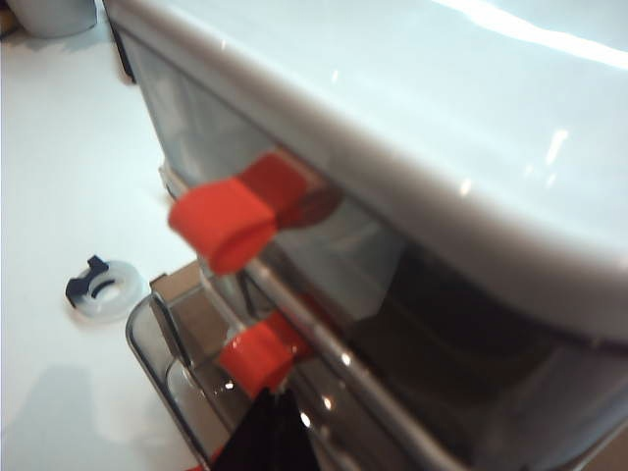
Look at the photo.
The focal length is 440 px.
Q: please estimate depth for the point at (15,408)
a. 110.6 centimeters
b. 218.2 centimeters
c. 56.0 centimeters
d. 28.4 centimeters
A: d. 28.4 centimeters
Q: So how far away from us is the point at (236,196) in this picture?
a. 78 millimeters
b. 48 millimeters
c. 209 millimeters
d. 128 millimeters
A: a. 78 millimeters
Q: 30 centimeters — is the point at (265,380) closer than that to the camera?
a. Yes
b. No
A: a. Yes
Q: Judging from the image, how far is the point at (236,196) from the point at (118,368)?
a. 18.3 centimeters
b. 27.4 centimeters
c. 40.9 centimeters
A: b. 27.4 centimeters
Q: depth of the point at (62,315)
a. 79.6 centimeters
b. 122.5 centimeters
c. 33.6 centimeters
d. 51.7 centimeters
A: c. 33.6 centimeters
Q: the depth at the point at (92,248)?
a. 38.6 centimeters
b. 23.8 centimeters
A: a. 38.6 centimeters
